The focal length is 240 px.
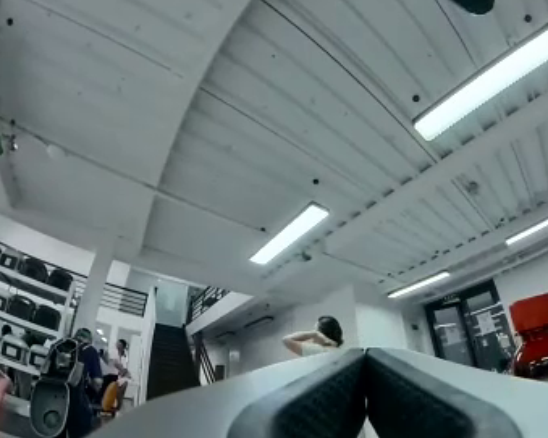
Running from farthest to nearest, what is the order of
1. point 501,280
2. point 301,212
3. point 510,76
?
point 501,280, point 301,212, point 510,76

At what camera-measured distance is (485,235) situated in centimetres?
266.0

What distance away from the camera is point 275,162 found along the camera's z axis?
2.115m

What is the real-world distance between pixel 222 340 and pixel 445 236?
574.6 cm

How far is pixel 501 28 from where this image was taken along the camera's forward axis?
34.12 inches

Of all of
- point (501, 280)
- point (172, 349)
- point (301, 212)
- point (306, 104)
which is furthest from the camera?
point (172, 349)

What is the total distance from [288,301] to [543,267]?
497.8 centimetres

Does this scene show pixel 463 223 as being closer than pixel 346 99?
No

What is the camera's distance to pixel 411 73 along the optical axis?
1.311 m

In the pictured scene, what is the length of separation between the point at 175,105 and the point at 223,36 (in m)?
0.579

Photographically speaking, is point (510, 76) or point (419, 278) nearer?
point (510, 76)

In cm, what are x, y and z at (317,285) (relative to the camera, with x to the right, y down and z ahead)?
(69.3, 111.7, 399.8)

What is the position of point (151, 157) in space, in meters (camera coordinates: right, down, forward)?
(-1.087, -0.525, 2.178)

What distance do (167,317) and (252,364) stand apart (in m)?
3.715

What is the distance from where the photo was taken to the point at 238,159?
6.974 feet

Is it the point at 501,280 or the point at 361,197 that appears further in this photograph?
the point at 501,280

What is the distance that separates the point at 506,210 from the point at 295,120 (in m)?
2.908

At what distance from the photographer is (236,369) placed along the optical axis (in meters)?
5.249

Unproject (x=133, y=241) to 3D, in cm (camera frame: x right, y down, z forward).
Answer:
(-177.3, 26.1, 310.7)

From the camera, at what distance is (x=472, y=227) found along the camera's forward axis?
8.462 ft

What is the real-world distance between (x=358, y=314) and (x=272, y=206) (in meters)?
2.278

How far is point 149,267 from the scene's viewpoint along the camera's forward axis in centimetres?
338.6

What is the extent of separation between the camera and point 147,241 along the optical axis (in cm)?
333.6
